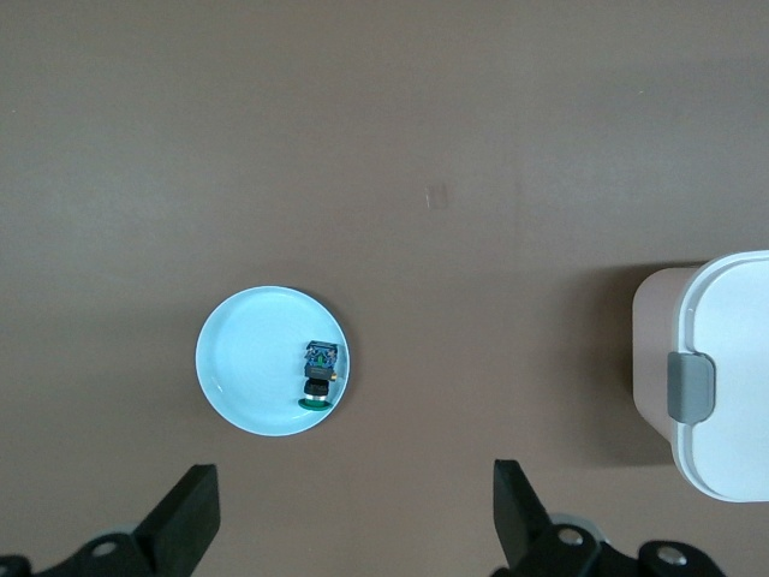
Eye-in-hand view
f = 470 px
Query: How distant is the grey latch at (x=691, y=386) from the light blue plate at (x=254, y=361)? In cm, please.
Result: approx 46.6 cm
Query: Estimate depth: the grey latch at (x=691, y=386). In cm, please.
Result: Roughly 41.5 cm from the viewpoint.
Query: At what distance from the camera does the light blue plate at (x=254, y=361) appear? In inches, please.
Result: About 22.6 in from the camera.
